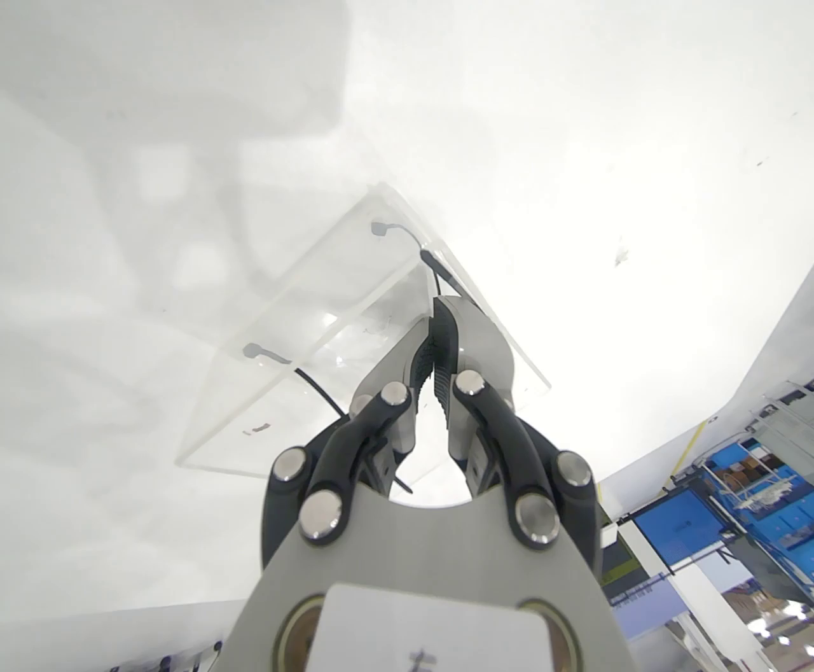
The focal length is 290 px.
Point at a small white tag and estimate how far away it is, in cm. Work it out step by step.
Position in the image: (369, 629)
Opposite edges: (317, 627), (547, 627)
Apparent span = 547 − 317 = 230 px
True span ≈ 3.6 cm
Distance = focal length × true span / apparent span = 290 × 3.6 / 230 = 4.5 cm
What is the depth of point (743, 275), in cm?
20.4
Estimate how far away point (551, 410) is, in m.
0.238
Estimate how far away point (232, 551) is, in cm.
20.5
